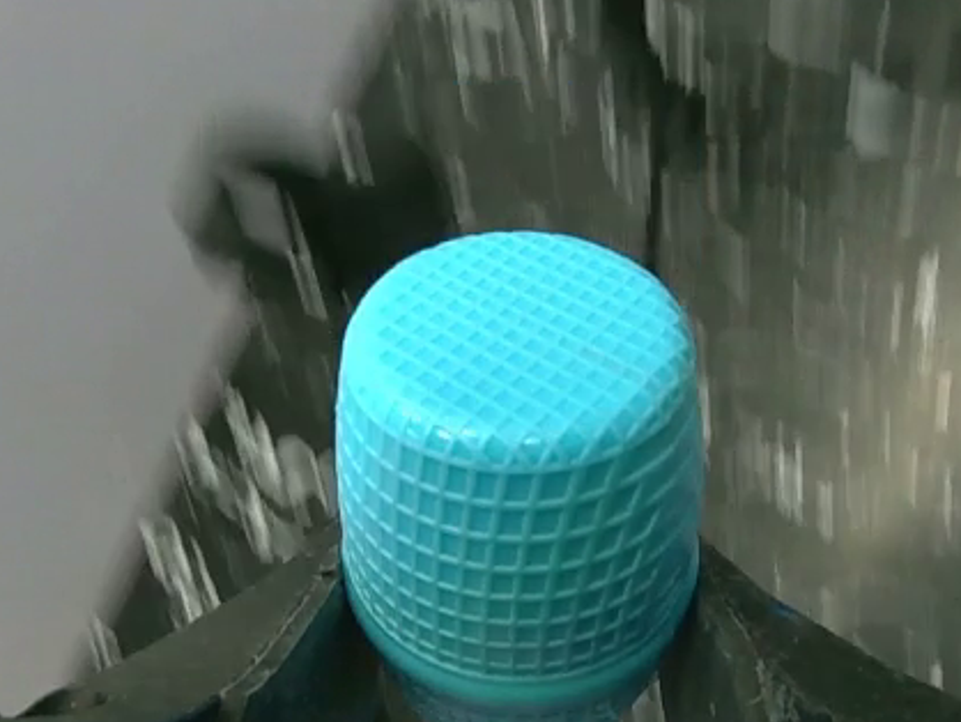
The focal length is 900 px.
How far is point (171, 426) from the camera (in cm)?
66.0
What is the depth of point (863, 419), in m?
0.446
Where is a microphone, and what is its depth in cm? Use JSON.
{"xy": [520, 426], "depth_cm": 8.0}
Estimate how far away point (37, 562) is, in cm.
62.4
